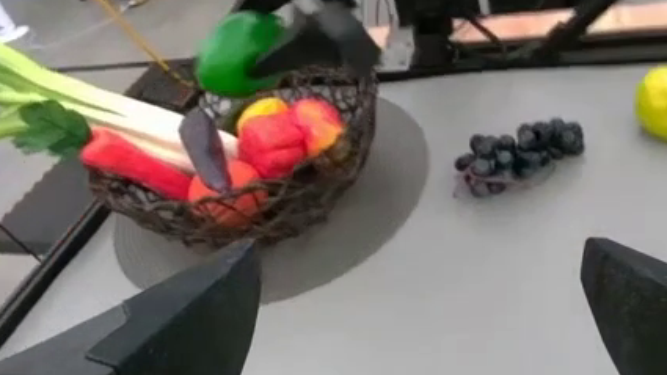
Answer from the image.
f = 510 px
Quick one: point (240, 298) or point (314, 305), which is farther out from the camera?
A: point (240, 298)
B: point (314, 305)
B

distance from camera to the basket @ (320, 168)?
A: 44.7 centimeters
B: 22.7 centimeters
A

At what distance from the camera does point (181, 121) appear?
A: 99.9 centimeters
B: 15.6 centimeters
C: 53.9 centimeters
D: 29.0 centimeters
C

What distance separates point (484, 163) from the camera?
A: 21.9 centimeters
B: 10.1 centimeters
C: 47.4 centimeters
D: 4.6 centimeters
C

